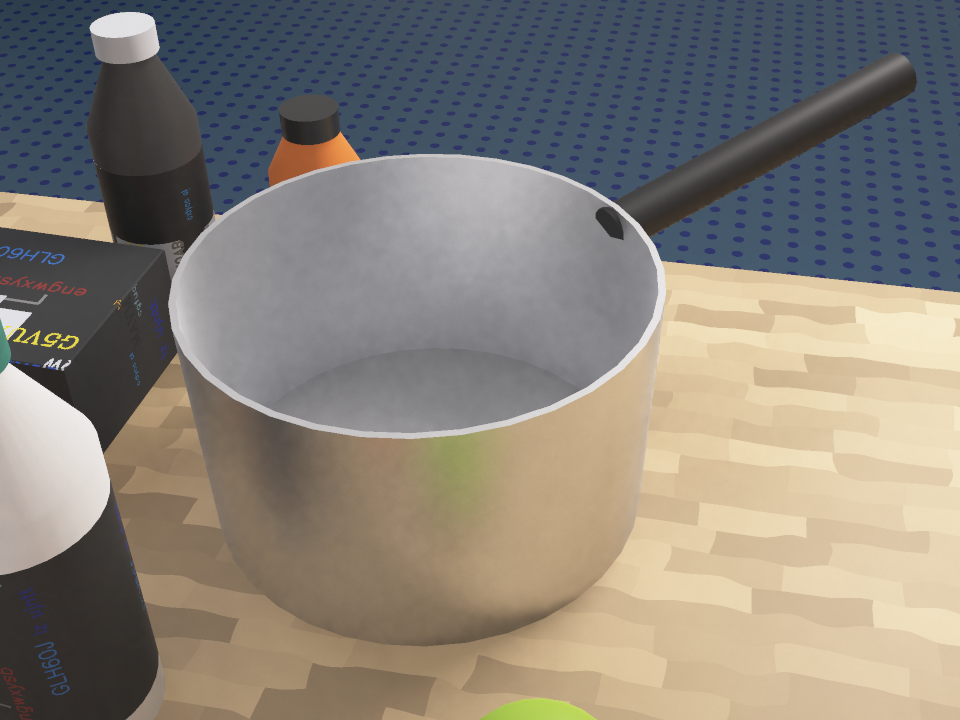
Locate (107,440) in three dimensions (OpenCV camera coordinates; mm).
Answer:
(-178, 39, 587)

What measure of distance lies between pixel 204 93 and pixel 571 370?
71.27 inches

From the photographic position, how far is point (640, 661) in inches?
19.14

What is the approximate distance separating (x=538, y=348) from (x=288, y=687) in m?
0.221

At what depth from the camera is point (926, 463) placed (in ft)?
1.879

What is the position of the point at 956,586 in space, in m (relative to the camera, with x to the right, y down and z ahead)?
(0.200, 0.095, 0.514)

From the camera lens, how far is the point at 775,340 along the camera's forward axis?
2.127 feet

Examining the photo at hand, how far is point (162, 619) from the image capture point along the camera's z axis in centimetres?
50.7

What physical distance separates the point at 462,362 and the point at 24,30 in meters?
2.189

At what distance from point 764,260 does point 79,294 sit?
1367 millimetres

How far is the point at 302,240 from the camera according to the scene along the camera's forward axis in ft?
1.895

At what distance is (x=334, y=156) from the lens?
2.044 feet

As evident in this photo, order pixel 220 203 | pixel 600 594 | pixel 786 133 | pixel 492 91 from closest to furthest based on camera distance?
pixel 600 594 < pixel 786 133 < pixel 220 203 < pixel 492 91

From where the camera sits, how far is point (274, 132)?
2138 millimetres

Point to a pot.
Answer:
(443, 346)

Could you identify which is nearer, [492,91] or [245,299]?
[245,299]

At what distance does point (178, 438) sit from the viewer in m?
0.594

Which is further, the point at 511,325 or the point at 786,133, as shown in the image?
the point at 511,325
